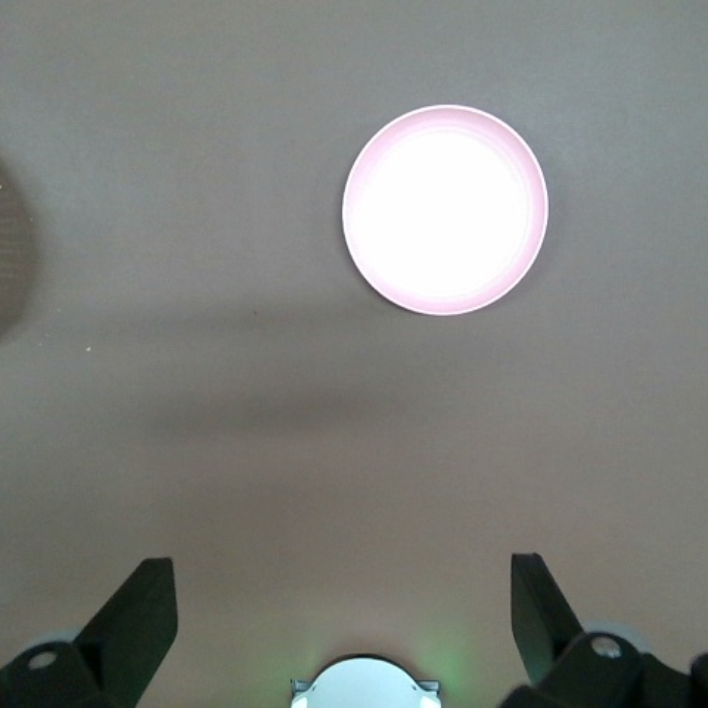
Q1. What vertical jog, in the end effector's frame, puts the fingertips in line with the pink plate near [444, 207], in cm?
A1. The gripper should go 15.9cm up.

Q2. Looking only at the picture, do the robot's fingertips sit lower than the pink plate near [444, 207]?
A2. Yes.

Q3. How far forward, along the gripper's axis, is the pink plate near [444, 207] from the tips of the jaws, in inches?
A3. 16.3in forward.

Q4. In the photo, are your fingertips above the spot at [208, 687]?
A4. Yes.

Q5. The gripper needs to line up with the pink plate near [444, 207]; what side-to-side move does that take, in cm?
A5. 7.7cm right, approximately.

